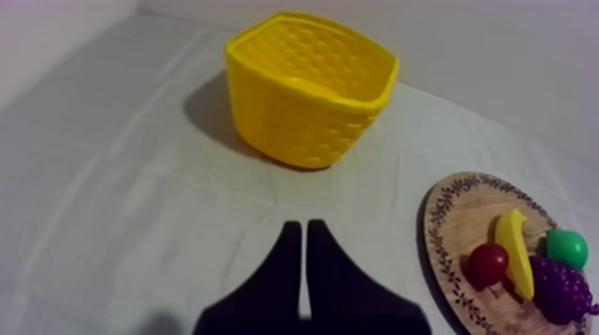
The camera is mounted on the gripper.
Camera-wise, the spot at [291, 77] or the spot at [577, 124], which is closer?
spot at [291, 77]
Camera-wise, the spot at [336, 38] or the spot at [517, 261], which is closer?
spot at [517, 261]
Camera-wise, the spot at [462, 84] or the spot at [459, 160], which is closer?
spot at [459, 160]
